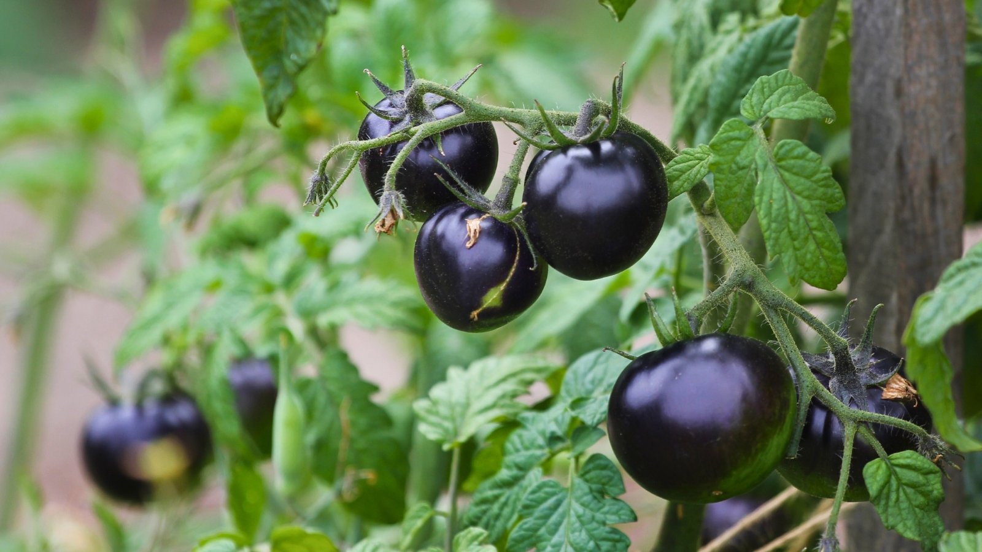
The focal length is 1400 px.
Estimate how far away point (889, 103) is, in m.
0.477
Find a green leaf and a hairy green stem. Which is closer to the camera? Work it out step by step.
Green leaf: pixel (353, 440), depth ≈ 53.1 cm
Hairy green stem: pixel (842, 478), depth ≈ 35.6 cm
Comparison: 35.6 < 53.1
Answer: hairy green stem
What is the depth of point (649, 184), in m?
0.356
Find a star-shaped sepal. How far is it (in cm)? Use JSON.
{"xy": [854, 364], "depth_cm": 37.5}
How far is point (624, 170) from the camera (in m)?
0.353
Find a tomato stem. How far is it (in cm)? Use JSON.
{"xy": [453, 497], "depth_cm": 46.2}
